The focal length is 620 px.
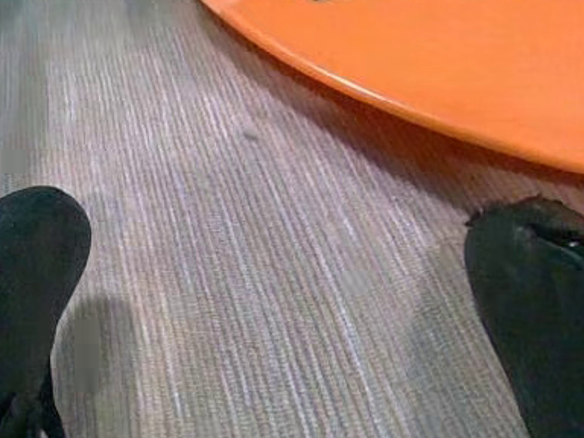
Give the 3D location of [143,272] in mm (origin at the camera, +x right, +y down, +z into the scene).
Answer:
(-29, 10, 118)

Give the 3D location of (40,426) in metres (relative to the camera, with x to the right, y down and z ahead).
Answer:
(-0.035, 0.029, 0.084)

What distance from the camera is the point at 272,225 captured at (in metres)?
0.12

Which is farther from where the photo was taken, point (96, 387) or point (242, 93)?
point (242, 93)

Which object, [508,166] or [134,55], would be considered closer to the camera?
[508,166]

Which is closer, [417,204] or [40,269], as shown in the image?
[40,269]

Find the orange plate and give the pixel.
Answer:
(523, 6)

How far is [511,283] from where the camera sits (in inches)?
3.50

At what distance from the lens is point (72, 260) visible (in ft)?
0.30

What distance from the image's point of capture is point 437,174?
120mm

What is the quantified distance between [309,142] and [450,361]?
5.2 centimetres

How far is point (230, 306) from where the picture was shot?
0.11 metres

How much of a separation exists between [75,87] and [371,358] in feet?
0.34

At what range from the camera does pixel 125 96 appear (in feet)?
0.49

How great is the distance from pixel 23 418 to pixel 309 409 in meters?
0.04

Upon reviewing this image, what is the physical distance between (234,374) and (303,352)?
0.039ft

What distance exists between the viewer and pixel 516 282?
88 millimetres

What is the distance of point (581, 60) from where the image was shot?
0.393ft
